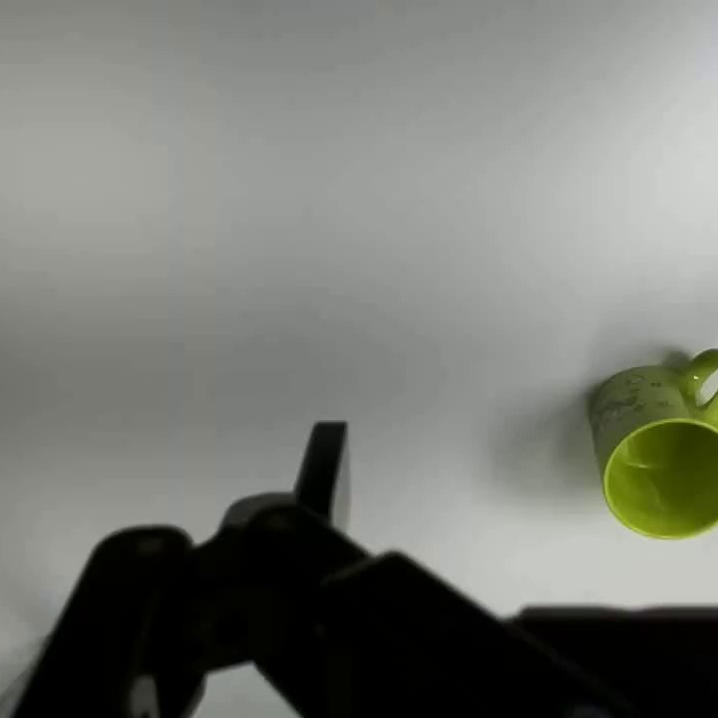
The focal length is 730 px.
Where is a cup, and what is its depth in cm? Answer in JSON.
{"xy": [667, 452], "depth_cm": 53.4}
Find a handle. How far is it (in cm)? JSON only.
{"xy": [711, 360], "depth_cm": 48.2}
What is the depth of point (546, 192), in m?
0.492
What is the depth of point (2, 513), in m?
0.654
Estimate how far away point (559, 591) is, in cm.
60.6
